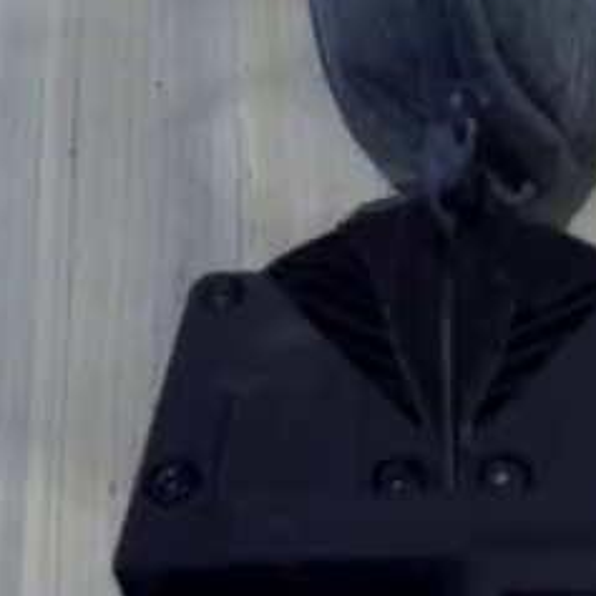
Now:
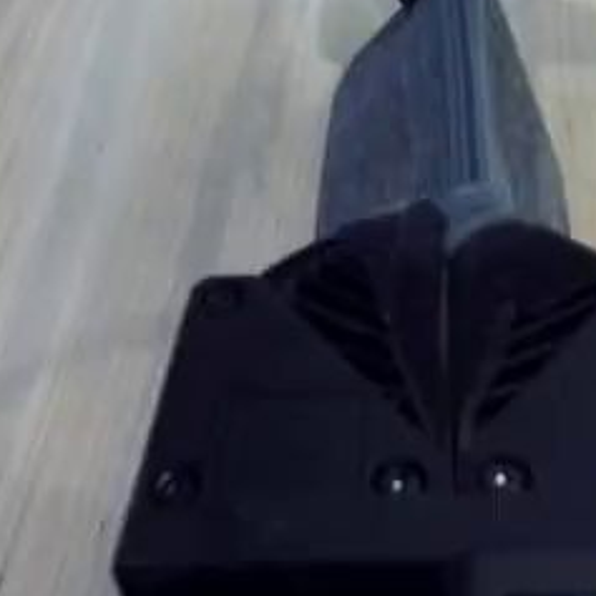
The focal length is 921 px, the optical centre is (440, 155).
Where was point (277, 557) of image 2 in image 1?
on the gripper
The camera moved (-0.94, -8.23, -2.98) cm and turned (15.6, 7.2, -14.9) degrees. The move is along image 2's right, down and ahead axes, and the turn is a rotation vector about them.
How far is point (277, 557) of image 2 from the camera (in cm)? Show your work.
Match in image 1: it moves with the camera, so can't triangulate
Depth ~ 10.0 cm
